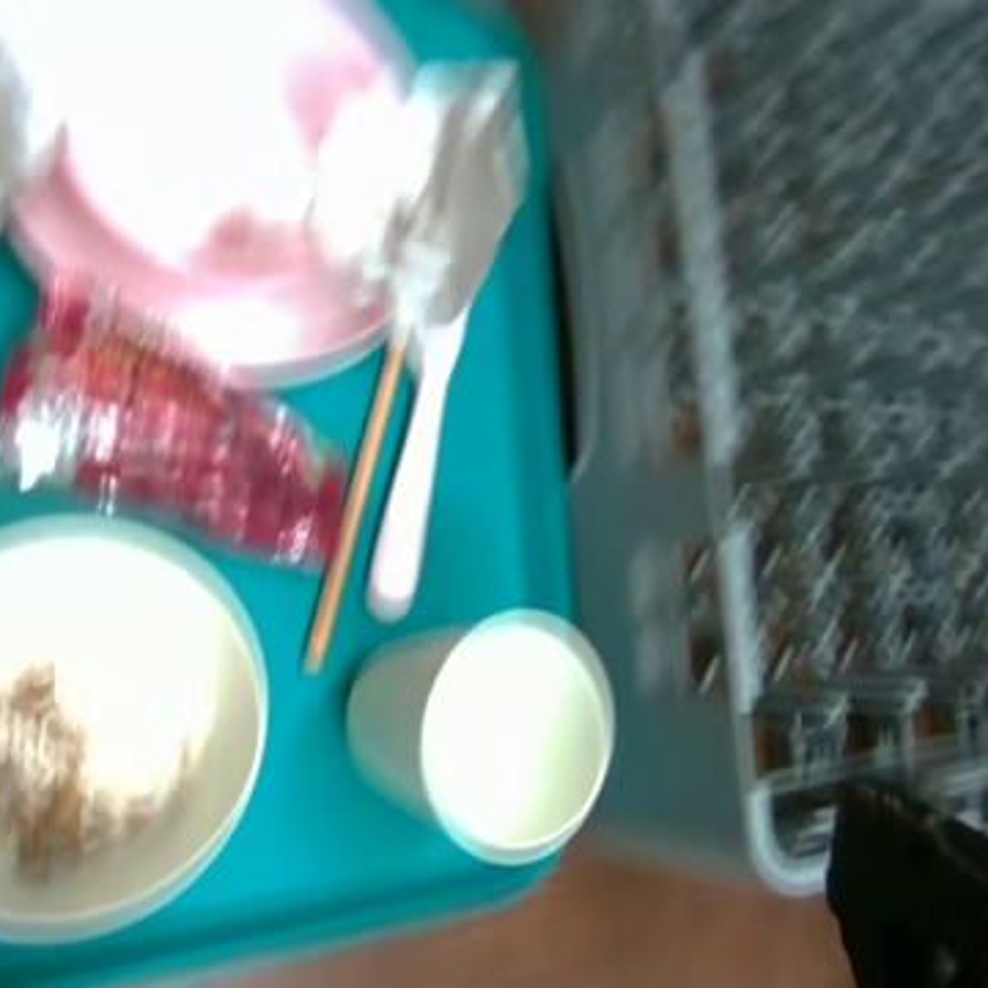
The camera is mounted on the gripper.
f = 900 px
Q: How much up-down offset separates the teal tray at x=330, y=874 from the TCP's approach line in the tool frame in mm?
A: Down 213 mm
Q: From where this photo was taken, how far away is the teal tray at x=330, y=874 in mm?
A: 347 mm
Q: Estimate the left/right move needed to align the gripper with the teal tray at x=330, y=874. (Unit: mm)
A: Left 30 mm
